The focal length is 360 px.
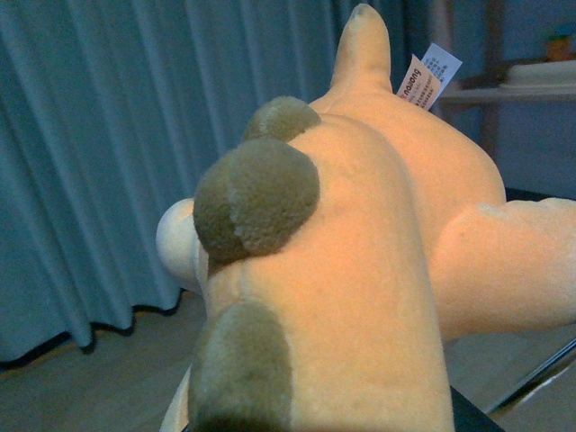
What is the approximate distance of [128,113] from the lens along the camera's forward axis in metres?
0.887

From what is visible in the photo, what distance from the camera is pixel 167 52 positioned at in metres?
0.889

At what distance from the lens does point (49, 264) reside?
90.3cm

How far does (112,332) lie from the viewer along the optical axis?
108.1 centimetres

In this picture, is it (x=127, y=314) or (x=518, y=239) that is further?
(x=127, y=314)

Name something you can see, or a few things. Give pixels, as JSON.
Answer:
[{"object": "plush toy", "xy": [360, 261]}]

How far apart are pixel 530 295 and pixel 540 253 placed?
0.013m

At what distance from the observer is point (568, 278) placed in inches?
3.97

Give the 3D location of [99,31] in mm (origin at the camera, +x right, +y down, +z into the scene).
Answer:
(-435, -436, 818)

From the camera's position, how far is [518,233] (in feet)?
0.350

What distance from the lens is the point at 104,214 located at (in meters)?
0.935

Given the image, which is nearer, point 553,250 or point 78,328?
point 553,250

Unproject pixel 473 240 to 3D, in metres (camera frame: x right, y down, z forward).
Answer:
(0.055, 0.006, 0.106)

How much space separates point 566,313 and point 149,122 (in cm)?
96.3

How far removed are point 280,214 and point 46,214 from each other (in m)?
1.027

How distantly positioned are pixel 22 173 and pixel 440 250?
3.266ft

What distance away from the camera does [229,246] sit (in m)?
0.063

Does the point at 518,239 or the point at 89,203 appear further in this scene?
the point at 89,203
